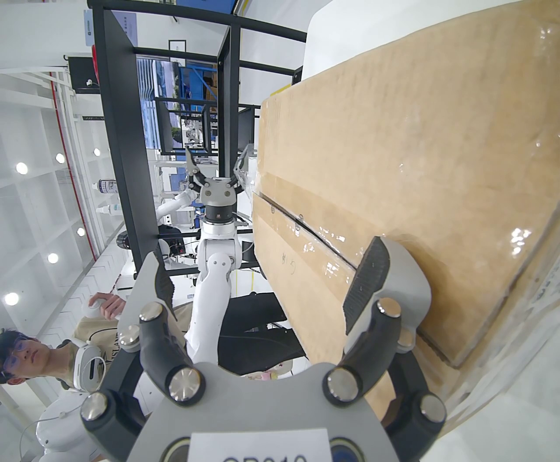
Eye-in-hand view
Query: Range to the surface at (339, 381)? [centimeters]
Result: 5.5
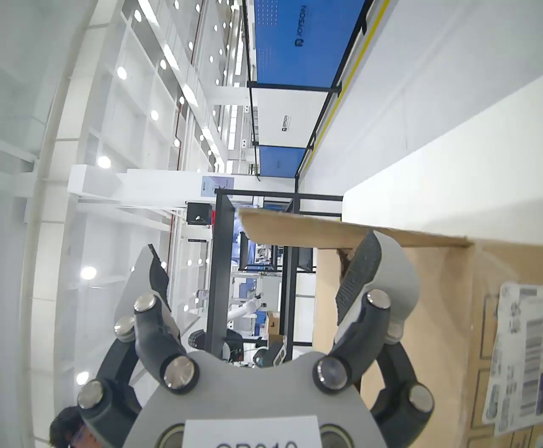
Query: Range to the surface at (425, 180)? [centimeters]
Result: 33.1
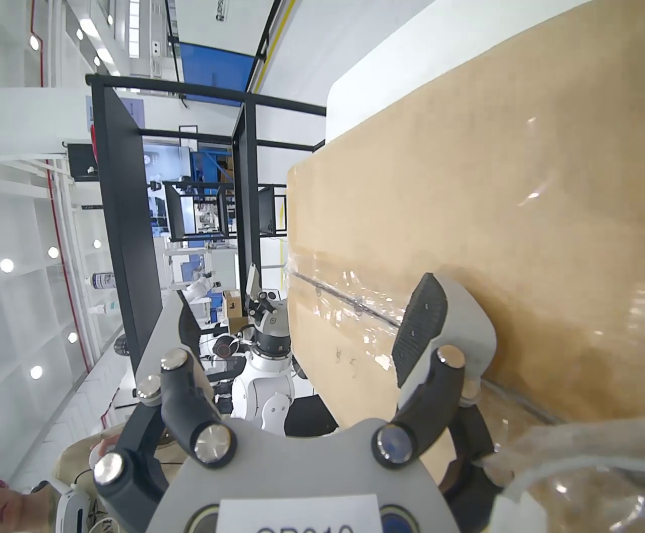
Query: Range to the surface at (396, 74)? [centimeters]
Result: 32.9
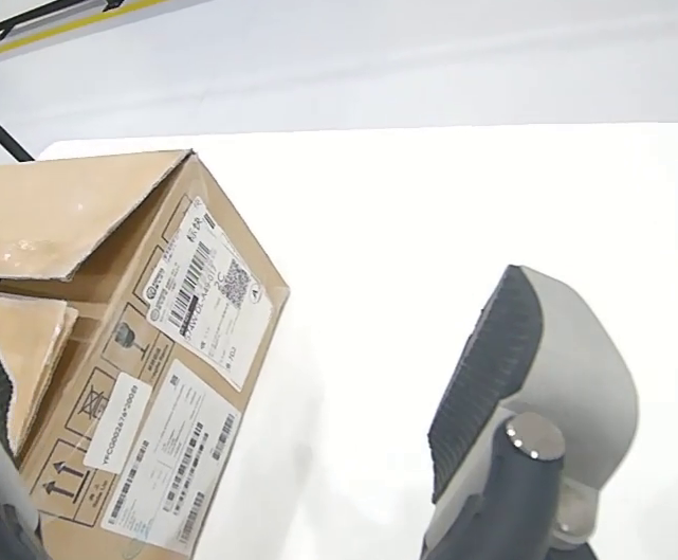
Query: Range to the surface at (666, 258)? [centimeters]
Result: 35.1
